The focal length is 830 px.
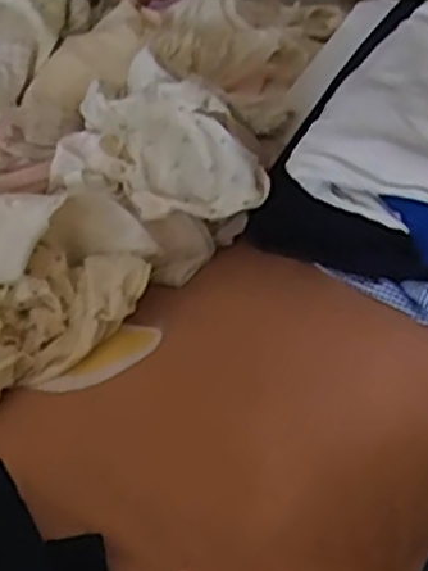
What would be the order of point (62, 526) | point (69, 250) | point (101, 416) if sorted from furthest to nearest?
point (69, 250)
point (101, 416)
point (62, 526)

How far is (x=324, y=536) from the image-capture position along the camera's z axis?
1.607ft

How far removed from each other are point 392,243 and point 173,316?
0.163 m

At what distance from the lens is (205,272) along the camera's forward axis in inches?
25.18

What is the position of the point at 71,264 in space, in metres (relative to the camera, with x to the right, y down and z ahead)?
(-0.103, -0.015, 0.607)

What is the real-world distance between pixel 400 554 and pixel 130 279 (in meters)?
0.250

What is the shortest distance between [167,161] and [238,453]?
0.211 m

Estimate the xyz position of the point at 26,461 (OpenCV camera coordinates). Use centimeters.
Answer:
(-11.5, 10.8, 51.3)

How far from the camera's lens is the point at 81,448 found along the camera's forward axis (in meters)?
0.520

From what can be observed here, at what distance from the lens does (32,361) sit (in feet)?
1.840

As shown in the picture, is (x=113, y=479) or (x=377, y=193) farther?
(x=377, y=193)

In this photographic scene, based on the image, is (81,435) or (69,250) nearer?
(81,435)

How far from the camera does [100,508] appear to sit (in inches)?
19.22

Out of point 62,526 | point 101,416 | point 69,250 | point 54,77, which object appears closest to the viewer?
point 62,526

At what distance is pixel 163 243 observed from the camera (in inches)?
24.64

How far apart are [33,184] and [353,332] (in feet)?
0.851

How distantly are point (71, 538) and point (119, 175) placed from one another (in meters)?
0.259

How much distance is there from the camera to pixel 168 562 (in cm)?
46.3

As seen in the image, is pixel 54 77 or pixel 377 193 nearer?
pixel 377 193

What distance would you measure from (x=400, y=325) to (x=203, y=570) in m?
0.211

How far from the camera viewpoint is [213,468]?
501 mm

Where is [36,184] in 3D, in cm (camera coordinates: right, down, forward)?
(-13.1, -7.5, 62.5)

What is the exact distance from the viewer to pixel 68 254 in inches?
23.74
